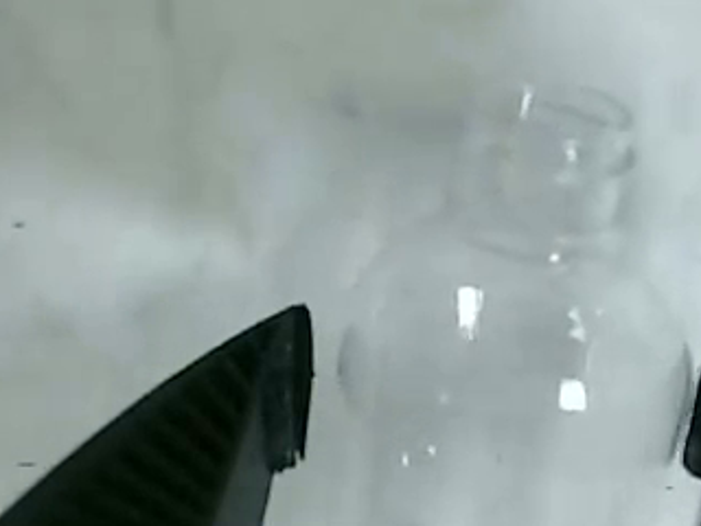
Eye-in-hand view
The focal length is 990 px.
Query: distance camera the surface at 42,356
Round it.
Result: 15 cm
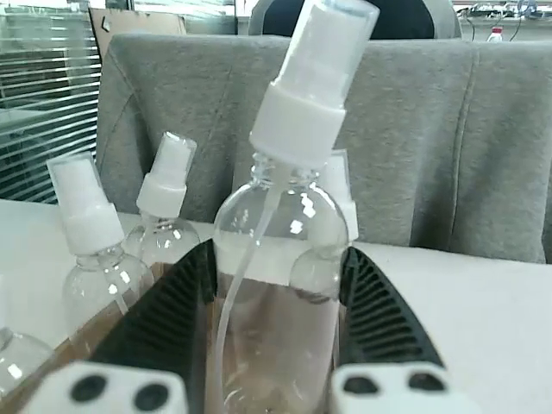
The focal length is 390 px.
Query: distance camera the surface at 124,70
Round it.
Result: 39 cm
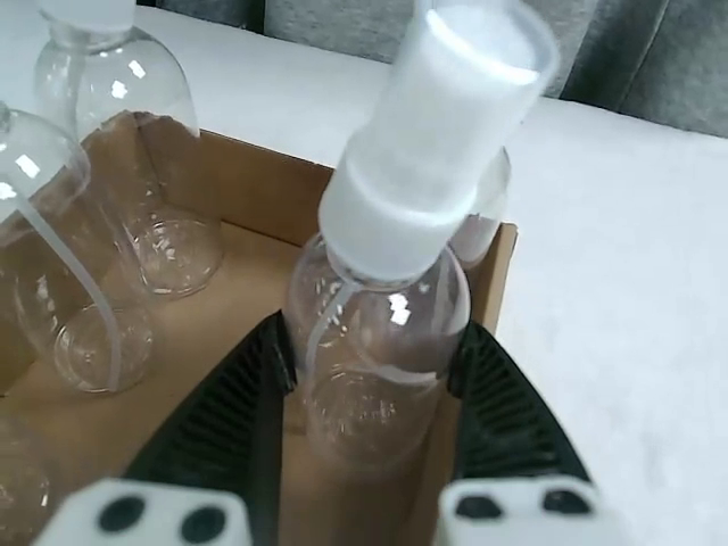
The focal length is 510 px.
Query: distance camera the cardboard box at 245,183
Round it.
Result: 20 cm
